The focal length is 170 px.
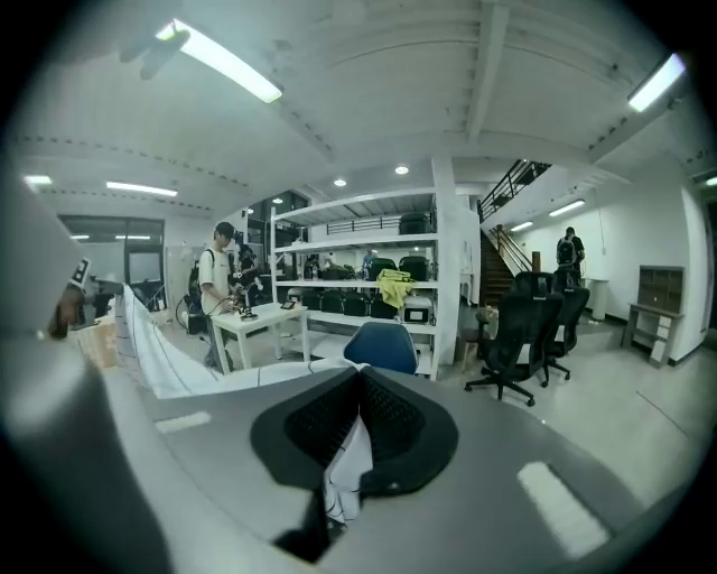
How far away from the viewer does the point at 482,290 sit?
10.960 ft

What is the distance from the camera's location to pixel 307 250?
2.004 metres

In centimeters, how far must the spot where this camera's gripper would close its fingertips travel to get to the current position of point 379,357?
91.8

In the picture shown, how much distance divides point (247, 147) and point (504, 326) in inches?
132.85

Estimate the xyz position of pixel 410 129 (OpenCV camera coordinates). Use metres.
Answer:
(0.588, -1.864, 1.569)

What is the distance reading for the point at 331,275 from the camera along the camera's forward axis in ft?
6.686

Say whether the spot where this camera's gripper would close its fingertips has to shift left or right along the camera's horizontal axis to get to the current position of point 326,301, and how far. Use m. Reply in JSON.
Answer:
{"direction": "left", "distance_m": 0.400}

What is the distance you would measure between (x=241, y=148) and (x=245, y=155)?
0.165m

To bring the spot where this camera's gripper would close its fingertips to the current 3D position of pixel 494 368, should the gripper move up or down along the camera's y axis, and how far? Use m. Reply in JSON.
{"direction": "down", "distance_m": 0.589}

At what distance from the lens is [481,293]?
334.0cm

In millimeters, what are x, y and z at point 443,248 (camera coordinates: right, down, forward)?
(690, -309, 1339)

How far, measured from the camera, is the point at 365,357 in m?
0.960

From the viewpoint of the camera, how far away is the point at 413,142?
1698 millimetres

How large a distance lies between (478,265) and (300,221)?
351.9cm

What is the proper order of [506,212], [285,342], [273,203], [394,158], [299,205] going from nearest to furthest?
[394,158]
[285,342]
[506,212]
[273,203]
[299,205]

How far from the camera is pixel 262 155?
73.94 inches

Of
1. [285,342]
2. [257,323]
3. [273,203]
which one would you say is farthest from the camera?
[273,203]

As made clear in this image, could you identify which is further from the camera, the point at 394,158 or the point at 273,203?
the point at 273,203

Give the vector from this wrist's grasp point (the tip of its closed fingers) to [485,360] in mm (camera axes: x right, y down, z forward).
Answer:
(1003, 555, 1011)

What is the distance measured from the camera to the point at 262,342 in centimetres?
244.0

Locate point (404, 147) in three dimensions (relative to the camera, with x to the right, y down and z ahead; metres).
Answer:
(0.543, -1.722, 1.749)

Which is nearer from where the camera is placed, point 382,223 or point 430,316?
point 430,316

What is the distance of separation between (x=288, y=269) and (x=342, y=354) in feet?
18.498

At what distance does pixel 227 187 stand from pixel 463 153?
3.697 metres

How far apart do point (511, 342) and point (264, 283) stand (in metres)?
5.925

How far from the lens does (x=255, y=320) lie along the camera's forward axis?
124.9 cm
